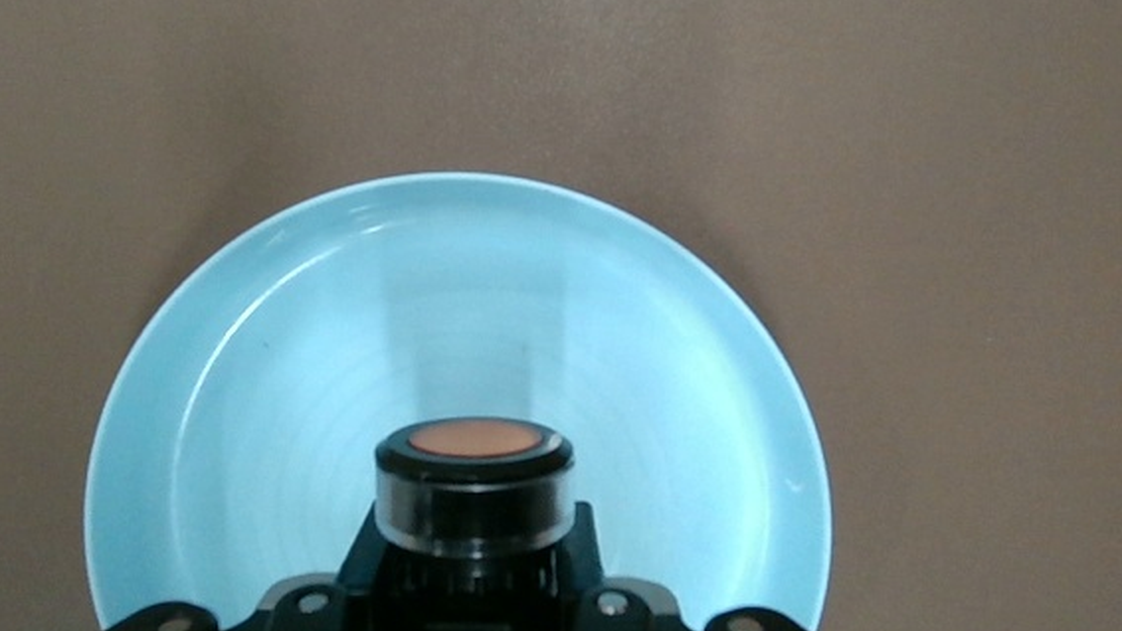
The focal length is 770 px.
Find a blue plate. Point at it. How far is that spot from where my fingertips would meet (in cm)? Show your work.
Where the fingertips would meet: at (480, 571), depth: about 16.4 cm
Blue plate: at (392, 303), depth: about 19.7 cm
Ahead = object depth - fingertip depth = 19.7 - 16.4 = 3.3 cm
Right of the fingertips: about -2.4 cm
Down from the fingertips: about -5.7 cm
Straight-line distance = sqrt(ahead^2 + right^2 + down^2) = sqrt(3.3^2 + (-2.4)^2 + (-5.7)^2) = 7.0 cm
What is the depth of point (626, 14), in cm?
19.4
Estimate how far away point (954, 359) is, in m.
0.206
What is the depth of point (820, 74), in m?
0.196
